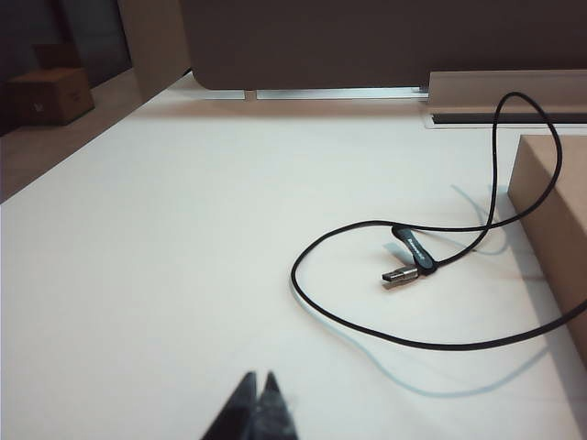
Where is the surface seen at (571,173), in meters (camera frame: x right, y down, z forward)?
(0.214, -0.037, 0.331)

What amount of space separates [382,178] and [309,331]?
24.7cm

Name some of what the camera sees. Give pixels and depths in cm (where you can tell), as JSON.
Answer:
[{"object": "white table", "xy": [138, 256], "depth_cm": 37.8}, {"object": "cable", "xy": [459, 346]}]

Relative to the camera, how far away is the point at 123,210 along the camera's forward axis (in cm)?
45.0

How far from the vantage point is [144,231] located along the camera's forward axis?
0.413 meters

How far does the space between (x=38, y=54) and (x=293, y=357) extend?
11.129 feet

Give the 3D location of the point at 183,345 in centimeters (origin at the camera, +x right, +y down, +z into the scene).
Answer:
(-8.0, 8.5, 28.6)

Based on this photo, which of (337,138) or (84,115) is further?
(84,115)

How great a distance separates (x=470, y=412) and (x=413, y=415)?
0.032 m

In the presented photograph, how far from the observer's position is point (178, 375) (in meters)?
0.266

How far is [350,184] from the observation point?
475mm

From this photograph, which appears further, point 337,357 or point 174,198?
point 174,198

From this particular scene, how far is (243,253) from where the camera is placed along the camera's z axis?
0.372m

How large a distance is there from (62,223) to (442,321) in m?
0.379

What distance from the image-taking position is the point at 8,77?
8.776 feet

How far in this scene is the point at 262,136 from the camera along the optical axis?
0.620 metres

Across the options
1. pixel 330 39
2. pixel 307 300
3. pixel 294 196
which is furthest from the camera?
pixel 330 39

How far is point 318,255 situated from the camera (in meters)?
0.364
